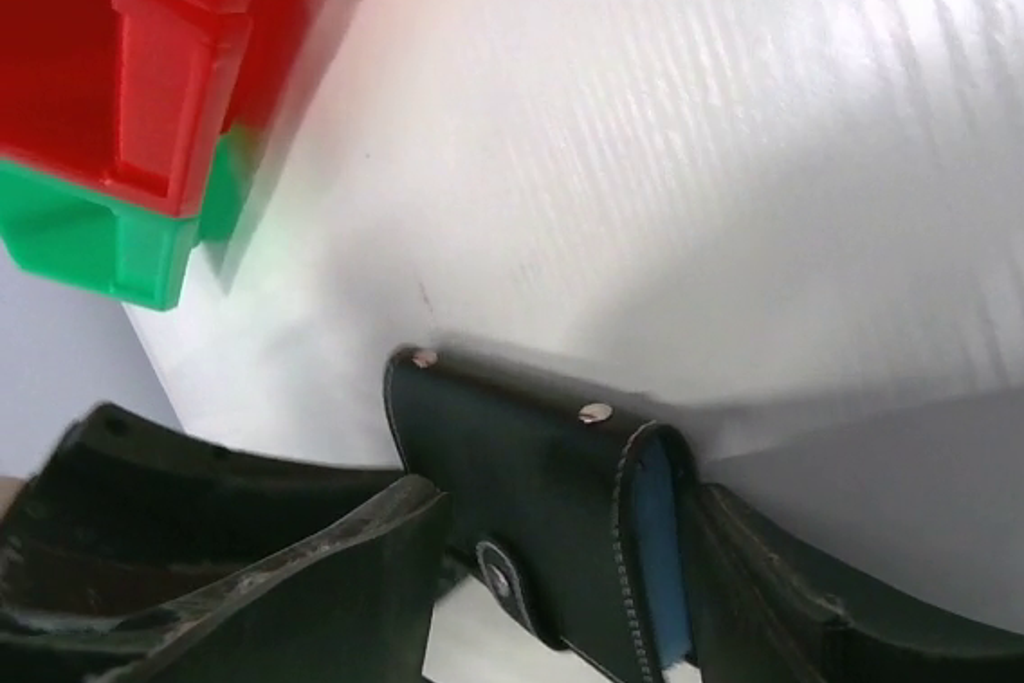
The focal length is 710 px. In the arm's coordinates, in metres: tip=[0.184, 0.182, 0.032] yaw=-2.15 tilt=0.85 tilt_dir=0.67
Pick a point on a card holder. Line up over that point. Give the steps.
Card holder: at (563, 482)
Where the gripper would land: (579, 485)
Error right in the image ≈ -0.006 m
Error up in the image ≈ -0.002 m
Image right, in the arm's axes = (cos(yaw), sin(yaw)) = (cos(-2.15), sin(-2.15)) = (-0.547, -0.837)
Image up, in the arm's axes = (-sin(yaw), cos(yaw)) = (0.837, -0.547)
Move = error right * image right + error up * image up = -0.006 * (-0.547, -0.837) + (-0.002) * (0.837, -0.547) = (0.002, 0.006) m
Goal = tip + move = (0.184, 0.182) + (0.002, 0.006) = (0.186, 0.188) m
Distance to move = sqrt(0.002^2 + 0.006^2) = 0.006 m
Lined up before moving (within 0.02 m)? 0.006 < 0.02, so yes
